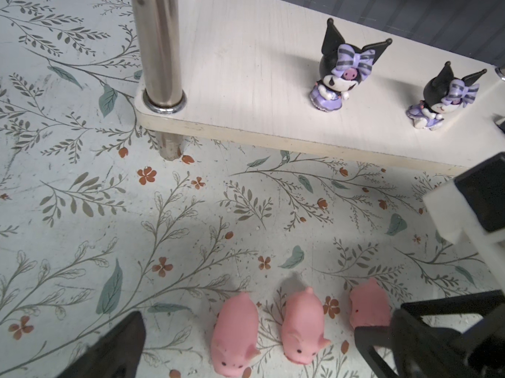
The real width of the pink pig at (304, 341) is roughly 3.3 centimetres.
